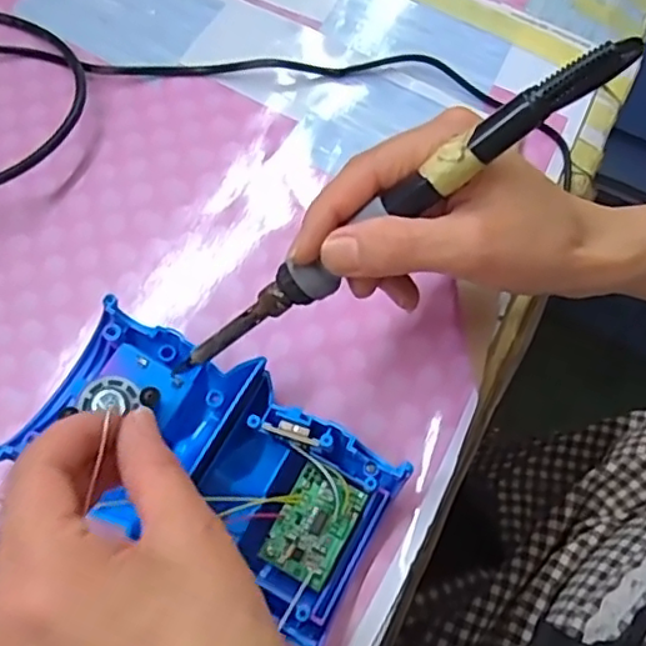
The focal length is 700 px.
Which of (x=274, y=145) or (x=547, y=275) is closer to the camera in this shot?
(x=547, y=275)

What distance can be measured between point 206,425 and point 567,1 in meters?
0.325

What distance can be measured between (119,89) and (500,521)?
0.375m

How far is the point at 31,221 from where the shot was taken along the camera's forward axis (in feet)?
1.225

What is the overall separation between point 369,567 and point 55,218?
0.774 feet

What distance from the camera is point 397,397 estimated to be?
332 millimetres

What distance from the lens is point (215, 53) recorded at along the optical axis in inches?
15.94

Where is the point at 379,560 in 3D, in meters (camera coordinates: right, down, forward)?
(0.025, 0.103, 0.311)

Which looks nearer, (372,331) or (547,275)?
(547,275)

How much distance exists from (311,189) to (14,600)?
0.240 m

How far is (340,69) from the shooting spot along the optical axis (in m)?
0.393

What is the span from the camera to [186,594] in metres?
0.205

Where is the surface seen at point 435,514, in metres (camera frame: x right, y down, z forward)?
(0.051, 0.084, 0.312)

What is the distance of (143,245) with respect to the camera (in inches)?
14.45

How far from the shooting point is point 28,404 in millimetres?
347

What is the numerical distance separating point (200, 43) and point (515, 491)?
369mm

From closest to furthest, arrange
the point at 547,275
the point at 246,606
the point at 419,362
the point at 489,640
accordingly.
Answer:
the point at 246,606
the point at 547,275
the point at 419,362
the point at 489,640

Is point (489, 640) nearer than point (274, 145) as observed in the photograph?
No

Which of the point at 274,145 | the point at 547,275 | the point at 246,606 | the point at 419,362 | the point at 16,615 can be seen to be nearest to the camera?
the point at 16,615

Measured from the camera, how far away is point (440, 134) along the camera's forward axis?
25.4 centimetres

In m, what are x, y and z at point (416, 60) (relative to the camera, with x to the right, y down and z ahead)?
(0.054, -0.150, 0.386)

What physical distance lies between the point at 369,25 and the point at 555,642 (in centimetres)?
36.0

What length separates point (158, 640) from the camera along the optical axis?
19.5cm
